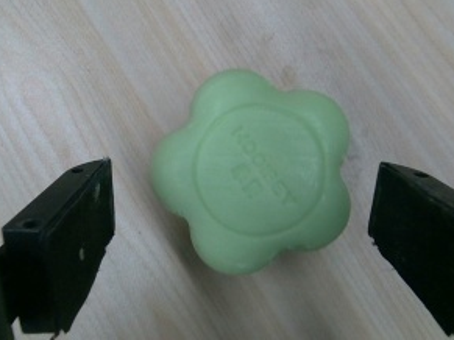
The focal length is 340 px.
Planning a pinch grasp: is the green flower-shaped soap bar seen at (247,178) narrower than the 0.03 m finger gap?
A: Yes B: No
Answer: B
Report the depth value at the green flower-shaped soap bar seen at (247,178).
A: 0.049 m B: 0.024 m C: 0.099 m
Answer: C
